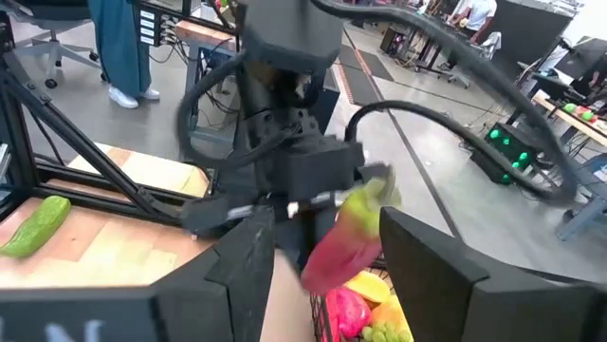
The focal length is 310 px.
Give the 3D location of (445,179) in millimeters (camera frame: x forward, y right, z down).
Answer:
(2982, 1390, 69)

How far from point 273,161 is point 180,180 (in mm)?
540

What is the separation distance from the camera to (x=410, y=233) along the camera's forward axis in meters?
0.09

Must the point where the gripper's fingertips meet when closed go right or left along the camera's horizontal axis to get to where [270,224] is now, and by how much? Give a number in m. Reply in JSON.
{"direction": "left", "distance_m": 0.020}

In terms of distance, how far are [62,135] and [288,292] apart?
1.489 feet

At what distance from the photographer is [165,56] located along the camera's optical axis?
3.12 m

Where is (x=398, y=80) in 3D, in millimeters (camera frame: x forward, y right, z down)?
(4999, 1565, -1502)

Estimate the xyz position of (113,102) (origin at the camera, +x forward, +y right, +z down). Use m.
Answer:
(2.264, -1.421, -0.521)

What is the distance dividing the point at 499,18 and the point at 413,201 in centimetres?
375.4

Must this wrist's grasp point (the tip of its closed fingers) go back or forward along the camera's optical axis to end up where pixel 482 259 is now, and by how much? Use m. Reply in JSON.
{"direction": "back", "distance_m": 0.041}

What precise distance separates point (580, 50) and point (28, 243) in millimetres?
4930

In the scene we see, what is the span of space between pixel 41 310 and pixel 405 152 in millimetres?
3332

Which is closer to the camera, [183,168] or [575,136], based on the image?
[183,168]

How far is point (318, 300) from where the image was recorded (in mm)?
534

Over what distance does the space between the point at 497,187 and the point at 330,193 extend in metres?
3.59

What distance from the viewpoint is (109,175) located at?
0.52 m

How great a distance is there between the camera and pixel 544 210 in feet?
10.10

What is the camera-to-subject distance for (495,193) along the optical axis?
3.07 m

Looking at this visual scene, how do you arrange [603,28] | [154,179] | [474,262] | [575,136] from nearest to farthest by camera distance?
[474,262], [154,179], [575,136], [603,28]

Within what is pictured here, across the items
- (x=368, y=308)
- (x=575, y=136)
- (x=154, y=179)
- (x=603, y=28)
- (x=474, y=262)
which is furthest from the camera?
(x=603, y=28)

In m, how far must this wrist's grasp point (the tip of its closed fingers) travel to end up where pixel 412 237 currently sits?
0.03

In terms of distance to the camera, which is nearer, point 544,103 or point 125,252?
point 125,252

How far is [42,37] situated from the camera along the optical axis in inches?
92.26

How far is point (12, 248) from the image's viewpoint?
1.443 feet

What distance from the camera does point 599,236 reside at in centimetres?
295.3

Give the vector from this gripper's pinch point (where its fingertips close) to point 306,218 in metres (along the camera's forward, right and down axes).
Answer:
(0.110, -0.008, 0.014)
